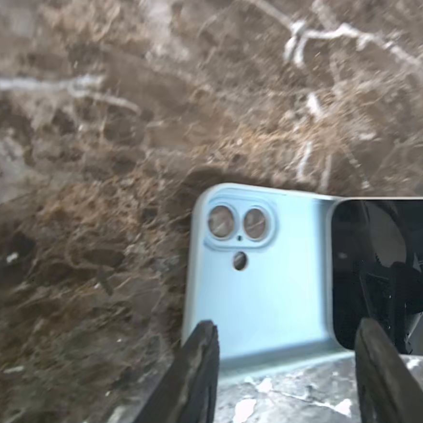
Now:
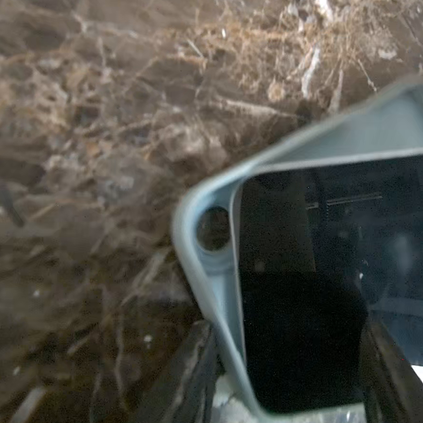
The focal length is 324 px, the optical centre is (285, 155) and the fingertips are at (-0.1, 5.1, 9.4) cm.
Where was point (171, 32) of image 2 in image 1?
[203, 147]
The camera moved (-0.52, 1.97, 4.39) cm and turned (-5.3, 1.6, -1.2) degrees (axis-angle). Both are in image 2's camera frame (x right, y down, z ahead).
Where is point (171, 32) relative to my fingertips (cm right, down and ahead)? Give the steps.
Same point in image 1: (203, 147)
Lens distortion: small, but non-square pixels can throw off triangulation
Estimated depth ≈ 10.7 cm
Right of the camera ≈ -3.8 cm
Down from the camera ≈ -3.8 cm
From the fingertips = (right, down, depth) - fingertips = (-3.8, -3.8, 10.7) - (-0.1, 5.1, 9.4) = (-3.7, -8.9, 1.3) cm
Is that point where the fingertips would close? no
